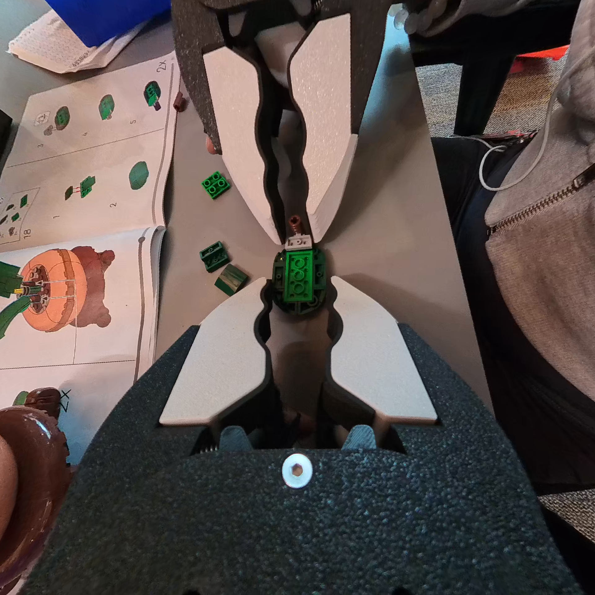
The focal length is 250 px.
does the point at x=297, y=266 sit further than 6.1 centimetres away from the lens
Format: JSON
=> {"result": true}
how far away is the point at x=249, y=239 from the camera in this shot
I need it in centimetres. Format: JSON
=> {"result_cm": 16.7}
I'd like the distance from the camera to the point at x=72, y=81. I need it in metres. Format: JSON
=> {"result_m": 0.259}
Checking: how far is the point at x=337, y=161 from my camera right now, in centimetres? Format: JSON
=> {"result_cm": 12.0}
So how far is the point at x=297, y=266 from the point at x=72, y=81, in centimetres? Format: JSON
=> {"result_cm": 33.1}
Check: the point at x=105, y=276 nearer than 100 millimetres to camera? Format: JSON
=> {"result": false}
